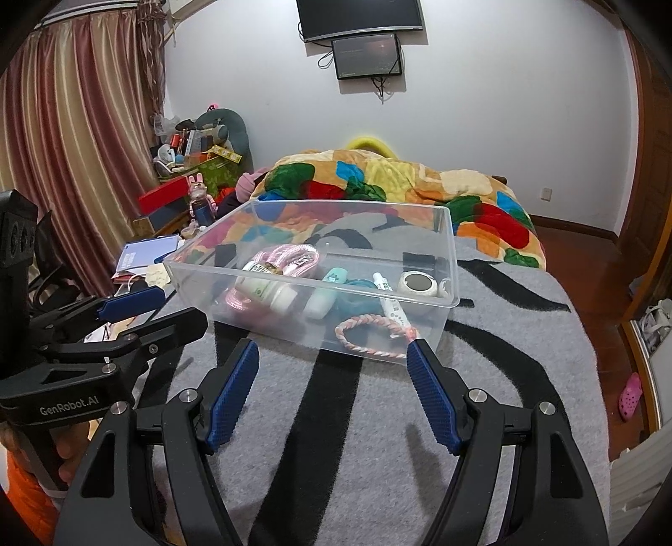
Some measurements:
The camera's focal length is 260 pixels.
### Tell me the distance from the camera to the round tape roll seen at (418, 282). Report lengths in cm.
Approx. 23.6 centimetres.

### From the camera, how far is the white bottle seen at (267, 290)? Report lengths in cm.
Approx. 19.0 centimetres.

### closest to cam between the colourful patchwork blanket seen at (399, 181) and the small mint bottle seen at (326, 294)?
The small mint bottle.

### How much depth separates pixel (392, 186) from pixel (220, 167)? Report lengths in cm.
Approx. 78.6 centimetres.

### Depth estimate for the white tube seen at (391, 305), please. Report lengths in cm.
Approx. 15.7 centimetres.

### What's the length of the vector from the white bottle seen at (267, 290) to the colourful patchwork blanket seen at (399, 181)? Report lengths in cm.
Approx. 74.0 centimetres.

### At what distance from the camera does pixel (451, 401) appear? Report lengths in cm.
Approx. 7.2 centimetres.

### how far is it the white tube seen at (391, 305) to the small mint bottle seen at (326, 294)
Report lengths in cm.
Approx. 4.3 centimetres.

